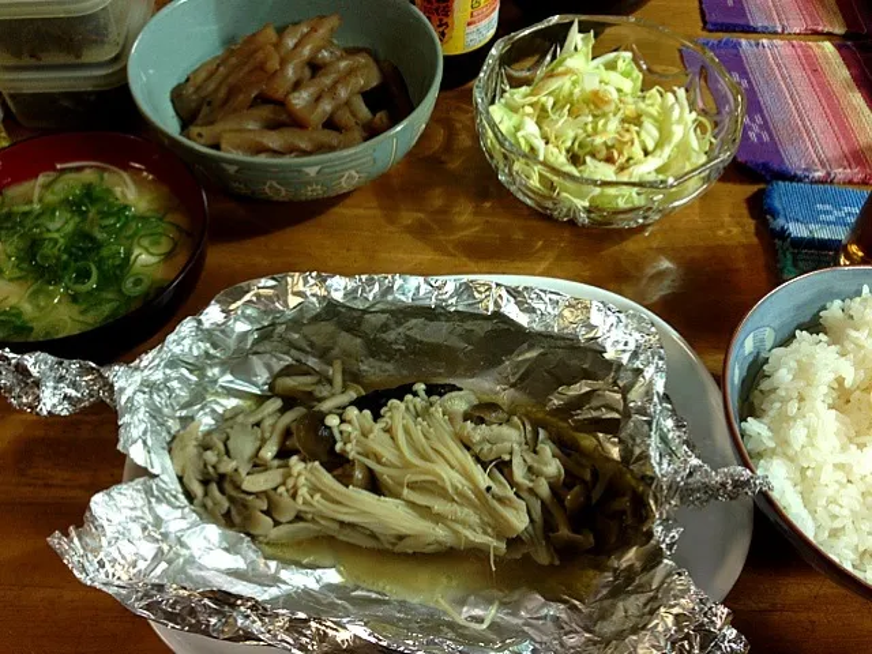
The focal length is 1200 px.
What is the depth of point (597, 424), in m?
0.542
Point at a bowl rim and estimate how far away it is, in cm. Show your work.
Location: (615, 183)
Opposite edges: (476, 85), (743, 123)
Span in the image = √((743 − 476)² + (123 − 85)²) = 270 px
Real span ≈ 13.6 cm
Depth = focal length × real span / span in the image = 1200 × 13.6 / 270 = 60.4 cm
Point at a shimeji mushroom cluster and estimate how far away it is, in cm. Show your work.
Location: (408, 474)
Opposite edges: (170, 450), (645, 499)
Span in the image = √((645 − 170)² + (499 − 450)²) = 478 px
Real span ≈ 20.5 cm
Depth = focal length × real span / span in the image = 1200 × 20.5 / 478 = 51.5 cm
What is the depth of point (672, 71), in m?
0.667
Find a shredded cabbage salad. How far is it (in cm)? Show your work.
Location: (602, 127)
Opposite edges: (496, 102), (706, 151)
Span in the image = √((706 − 496)² + (151 − 102)²) = 216 px
Real span ≈ 11.1 cm
Depth = focal length × real span / span in the image = 1200 × 11.1 / 216 = 61.7 cm
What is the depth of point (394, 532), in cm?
51.1
